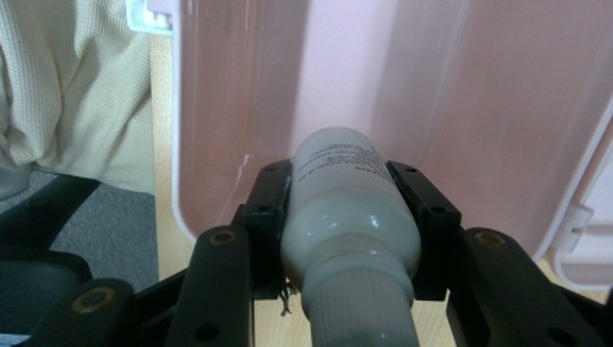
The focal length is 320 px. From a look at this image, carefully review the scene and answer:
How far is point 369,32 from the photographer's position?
0.708 feet

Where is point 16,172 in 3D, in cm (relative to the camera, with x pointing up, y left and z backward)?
(0.0, 26.0, -28.0)

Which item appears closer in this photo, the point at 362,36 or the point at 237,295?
the point at 237,295

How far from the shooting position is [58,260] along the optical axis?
11.13 inches

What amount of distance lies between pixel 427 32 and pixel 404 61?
0.077ft

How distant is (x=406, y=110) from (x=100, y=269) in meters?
1.115

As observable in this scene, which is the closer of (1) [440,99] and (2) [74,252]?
(1) [440,99]

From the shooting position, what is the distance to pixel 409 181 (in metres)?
0.089

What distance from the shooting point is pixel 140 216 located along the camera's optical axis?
0.930m

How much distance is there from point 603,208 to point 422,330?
7.68 inches

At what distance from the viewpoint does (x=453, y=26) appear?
8.42 inches

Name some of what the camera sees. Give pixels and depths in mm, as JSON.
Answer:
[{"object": "open pink plastic box", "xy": [464, 109], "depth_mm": 221}, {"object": "white plastic bottle", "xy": [343, 210], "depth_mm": 69}]

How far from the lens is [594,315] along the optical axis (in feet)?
0.198

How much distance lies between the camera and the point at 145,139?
28.4 centimetres

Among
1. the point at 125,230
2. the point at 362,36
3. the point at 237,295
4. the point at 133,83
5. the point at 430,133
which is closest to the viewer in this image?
the point at 237,295

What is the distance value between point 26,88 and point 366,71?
0.257m

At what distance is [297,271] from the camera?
0.233 feet

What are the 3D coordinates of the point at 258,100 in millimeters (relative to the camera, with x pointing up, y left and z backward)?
(54, 35, -232)
